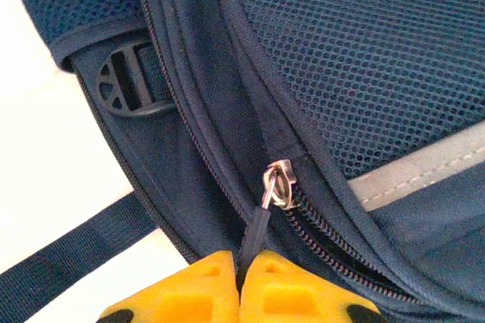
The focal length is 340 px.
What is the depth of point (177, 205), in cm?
14.7
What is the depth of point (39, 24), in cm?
14.2
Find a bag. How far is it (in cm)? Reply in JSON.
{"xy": [348, 58], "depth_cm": 10.5}
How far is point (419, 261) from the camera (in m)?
0.109
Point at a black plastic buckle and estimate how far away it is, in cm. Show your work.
Pixel: (125, 94)
Opposite edges: (116, 49), (142, 116)
Span in the image = √((142 - 116)² + (116 - 49)²) = 72 px
Physical span ≈ 3.0 cm
Distance from the camera = focal length × physical span / span in the image = 340 × 3.0 / 72 = 14.2 cm
